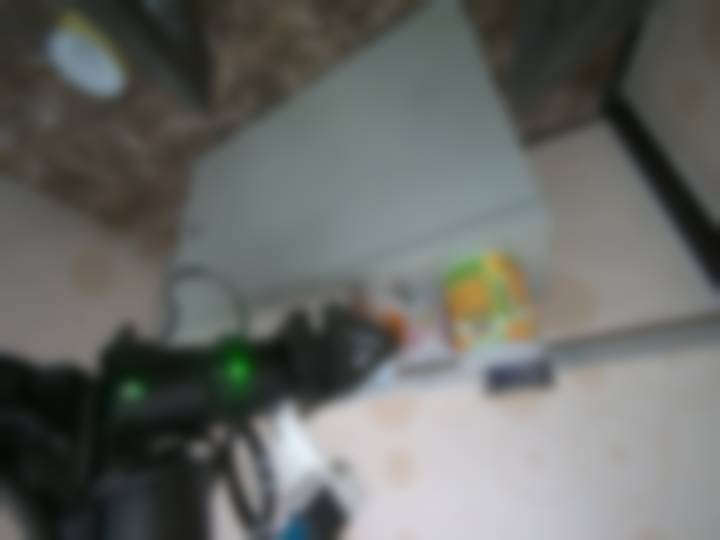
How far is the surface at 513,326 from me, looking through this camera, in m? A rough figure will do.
I'd estimate 0.25 meters.

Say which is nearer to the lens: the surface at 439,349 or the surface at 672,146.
That's the surface at 439,349.

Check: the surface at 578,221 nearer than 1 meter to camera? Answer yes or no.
yes

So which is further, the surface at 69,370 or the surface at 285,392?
I'd go with the surface at 285,392.

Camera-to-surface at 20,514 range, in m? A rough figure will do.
Depth: 0.14 meters.

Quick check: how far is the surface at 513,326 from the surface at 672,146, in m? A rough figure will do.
The distance is about 0.55 meters.

